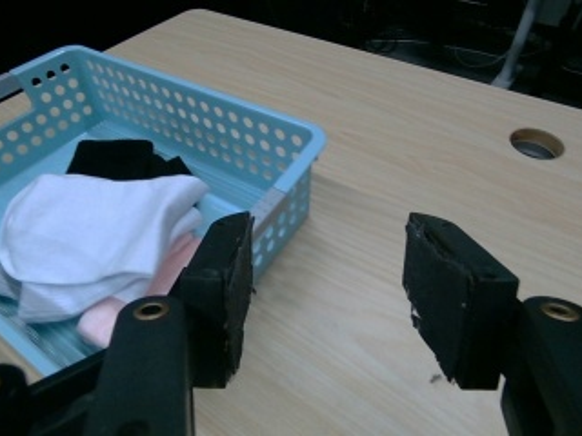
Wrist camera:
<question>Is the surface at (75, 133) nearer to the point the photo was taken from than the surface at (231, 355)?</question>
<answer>no</answer>
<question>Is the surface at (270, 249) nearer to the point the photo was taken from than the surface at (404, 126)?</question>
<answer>yes</answer>
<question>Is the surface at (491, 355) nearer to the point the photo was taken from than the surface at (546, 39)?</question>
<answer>yes</answer>
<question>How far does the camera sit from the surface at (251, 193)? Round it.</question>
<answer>14in</answer>
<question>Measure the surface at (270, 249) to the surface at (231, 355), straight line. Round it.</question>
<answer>8in</answer>
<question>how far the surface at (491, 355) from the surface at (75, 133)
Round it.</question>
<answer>17in</answer>
